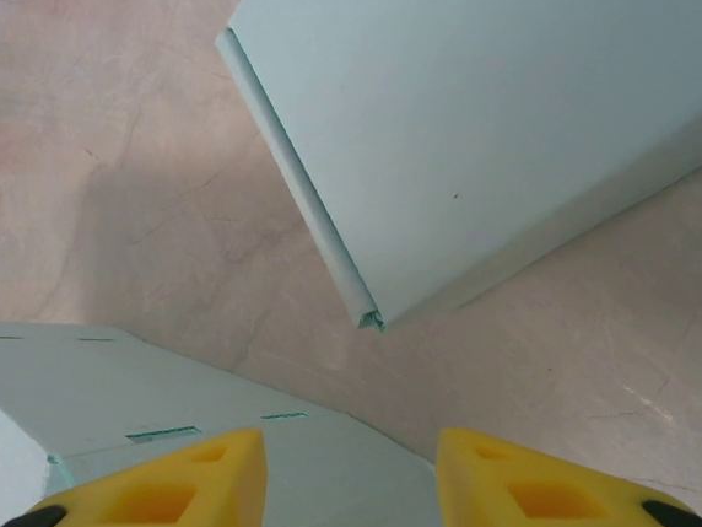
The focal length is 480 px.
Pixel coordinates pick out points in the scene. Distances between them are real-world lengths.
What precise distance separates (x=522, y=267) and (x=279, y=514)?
0.086 m

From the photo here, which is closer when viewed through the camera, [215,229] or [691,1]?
[691,1]

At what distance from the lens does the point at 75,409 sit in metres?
0.137

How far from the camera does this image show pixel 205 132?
0.726ft

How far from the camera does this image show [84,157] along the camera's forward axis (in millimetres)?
306

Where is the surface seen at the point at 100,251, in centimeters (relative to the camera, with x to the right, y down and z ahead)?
(-16.0, -0.8, 30.3)

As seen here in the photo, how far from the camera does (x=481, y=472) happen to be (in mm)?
71

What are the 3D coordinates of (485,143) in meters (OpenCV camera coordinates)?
(0.026, -0.023, 0.094)

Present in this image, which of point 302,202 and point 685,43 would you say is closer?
point 685,43

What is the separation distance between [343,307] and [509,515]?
0.391 ft

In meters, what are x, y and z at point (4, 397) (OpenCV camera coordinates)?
(-0.100, 0.039, 0.136)

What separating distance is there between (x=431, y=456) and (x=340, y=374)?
44mm

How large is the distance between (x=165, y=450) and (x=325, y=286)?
80 mm

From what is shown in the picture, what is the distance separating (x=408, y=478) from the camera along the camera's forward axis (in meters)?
0.142

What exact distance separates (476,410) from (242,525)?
0.294 feet

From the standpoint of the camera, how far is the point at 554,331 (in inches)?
5.10

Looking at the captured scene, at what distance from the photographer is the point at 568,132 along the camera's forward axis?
8.5cm

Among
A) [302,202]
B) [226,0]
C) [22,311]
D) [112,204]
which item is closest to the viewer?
[302,202]

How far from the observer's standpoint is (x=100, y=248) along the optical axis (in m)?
0.302

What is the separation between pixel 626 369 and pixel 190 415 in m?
0.126

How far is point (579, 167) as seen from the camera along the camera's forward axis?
0.084 metres

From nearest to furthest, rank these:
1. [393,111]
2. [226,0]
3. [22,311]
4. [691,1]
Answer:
[691,1] → [393,111] → [226,0] → [22,311]

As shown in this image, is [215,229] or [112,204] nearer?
[215,229]
